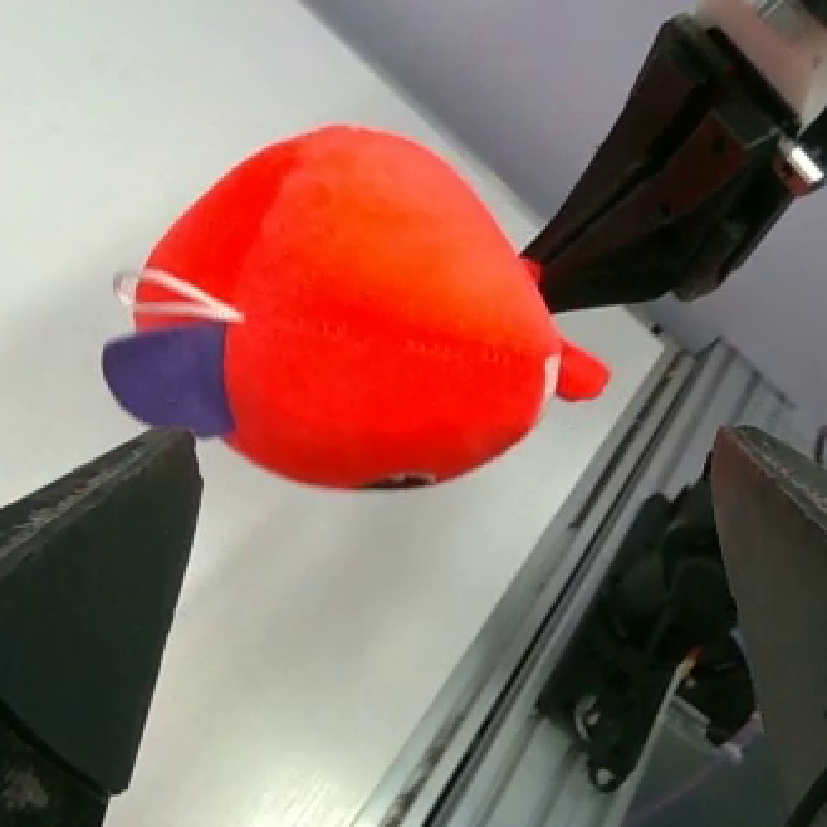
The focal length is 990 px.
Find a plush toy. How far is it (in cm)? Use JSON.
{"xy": [343, 320], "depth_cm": 25.3}
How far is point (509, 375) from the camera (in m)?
0.26
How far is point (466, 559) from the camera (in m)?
0.60
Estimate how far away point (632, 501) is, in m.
0.70
